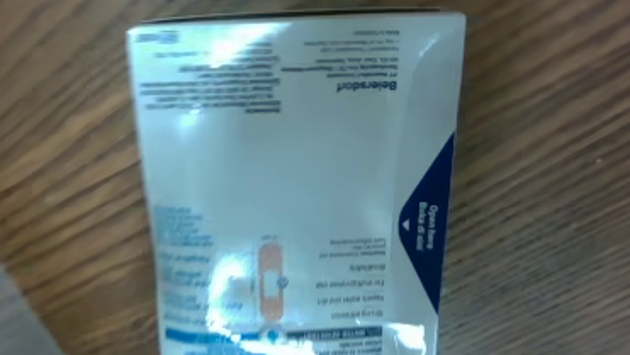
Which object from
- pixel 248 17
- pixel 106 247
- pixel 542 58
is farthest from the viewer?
pixel 106 247

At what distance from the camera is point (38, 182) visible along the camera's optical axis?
0.596 feet

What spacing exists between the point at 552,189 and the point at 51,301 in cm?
17.9

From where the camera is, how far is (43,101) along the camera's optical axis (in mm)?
172

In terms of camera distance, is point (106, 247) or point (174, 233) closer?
point (174, 233)

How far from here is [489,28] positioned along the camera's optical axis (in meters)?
0.165

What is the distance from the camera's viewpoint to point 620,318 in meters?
0.196

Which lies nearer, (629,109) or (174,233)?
(174,233)

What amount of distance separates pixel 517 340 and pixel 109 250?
14.6cm

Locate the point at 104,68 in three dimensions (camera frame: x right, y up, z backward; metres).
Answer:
(-0.067, 0.035, -0.169)

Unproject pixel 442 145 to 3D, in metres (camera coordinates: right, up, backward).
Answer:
(0.031, 0.008, -0.141)

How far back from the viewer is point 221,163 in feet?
0.454

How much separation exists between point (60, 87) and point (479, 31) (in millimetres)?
130

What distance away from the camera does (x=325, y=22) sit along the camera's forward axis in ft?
0.428

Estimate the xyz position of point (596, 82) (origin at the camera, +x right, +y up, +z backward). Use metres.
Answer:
(0.080, 0.027, -0.170)

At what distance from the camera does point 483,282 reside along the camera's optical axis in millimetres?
192

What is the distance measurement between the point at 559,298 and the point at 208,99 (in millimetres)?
136

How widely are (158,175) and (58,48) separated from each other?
0.212ft

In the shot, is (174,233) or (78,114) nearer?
(174,233)

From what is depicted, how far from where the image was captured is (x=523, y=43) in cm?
16.7

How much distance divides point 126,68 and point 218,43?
0.053 m

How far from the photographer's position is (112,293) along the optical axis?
196 mm

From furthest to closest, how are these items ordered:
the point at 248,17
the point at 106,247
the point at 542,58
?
the point at 106,247
the point at 542,58
the point at 248,17
